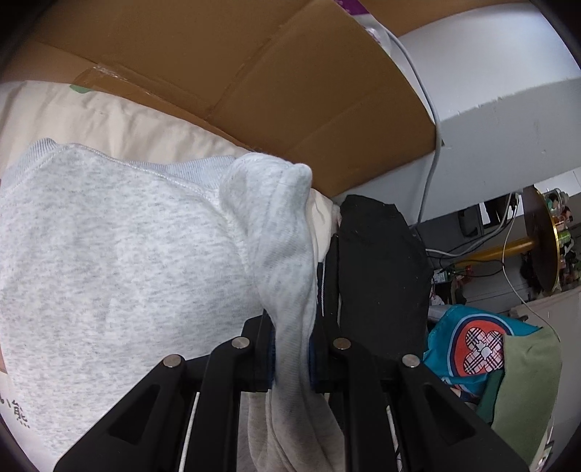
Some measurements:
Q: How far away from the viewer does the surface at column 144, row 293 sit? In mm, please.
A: Roughly 127 mm.
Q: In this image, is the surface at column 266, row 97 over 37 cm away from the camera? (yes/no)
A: No.
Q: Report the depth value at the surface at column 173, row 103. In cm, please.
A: Roughly 21.4 cm.
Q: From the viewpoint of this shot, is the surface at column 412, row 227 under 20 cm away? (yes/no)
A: No.
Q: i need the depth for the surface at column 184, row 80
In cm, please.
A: Roughly 18.9 cm.
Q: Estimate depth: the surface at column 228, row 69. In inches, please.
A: Roughly 7.1 in.
